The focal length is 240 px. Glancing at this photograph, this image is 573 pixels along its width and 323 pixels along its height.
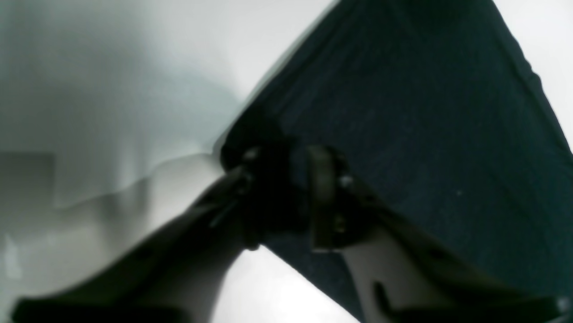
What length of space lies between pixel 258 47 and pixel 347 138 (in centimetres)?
9.5

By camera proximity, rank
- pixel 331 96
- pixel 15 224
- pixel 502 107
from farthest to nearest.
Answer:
pixel 502 107, pixel 331 96, pixel 15 224

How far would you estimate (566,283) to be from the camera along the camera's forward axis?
29.7 centimetres

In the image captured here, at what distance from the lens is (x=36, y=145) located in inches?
4.96

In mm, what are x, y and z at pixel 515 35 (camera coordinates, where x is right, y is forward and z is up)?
(264, 282, 151)

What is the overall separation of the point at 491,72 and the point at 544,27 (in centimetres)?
13.0

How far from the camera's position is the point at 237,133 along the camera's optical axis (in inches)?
6.50

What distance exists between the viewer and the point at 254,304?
0.16 m

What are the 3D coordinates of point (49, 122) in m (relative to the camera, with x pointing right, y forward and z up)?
(-0.129, 0.128, 0.022)

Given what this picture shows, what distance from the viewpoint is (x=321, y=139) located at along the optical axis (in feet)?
0.62

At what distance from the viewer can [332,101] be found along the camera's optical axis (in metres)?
0.20

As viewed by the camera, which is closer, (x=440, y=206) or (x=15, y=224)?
(x=15, y=224)

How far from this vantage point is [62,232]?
13.0cm

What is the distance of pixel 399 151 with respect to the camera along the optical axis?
220mm

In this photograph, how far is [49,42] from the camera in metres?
0.13

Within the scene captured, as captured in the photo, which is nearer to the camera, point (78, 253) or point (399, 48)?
point (78, 253)

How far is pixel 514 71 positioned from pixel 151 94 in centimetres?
37.6

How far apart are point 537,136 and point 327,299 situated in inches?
12.77

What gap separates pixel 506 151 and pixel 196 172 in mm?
325

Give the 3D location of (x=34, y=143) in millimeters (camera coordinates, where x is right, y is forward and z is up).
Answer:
(-135, 126, 11)

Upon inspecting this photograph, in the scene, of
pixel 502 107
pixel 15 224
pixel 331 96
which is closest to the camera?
pixel 15 224

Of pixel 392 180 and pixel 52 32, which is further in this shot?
pixel 392 180

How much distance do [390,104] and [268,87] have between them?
0.11 metres
